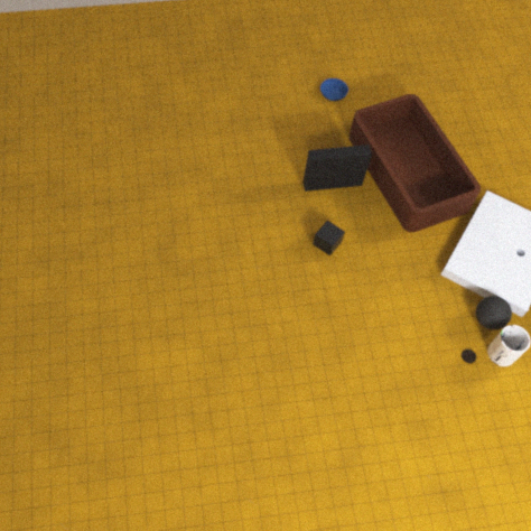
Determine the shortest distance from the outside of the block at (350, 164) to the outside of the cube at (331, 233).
approximately 3.3in
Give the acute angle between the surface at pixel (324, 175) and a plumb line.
approximately 0°
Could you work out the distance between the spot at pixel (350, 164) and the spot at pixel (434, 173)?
approximately 6.8in
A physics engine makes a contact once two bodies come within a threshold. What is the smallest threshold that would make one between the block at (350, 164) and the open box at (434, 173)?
approximately 0.8in
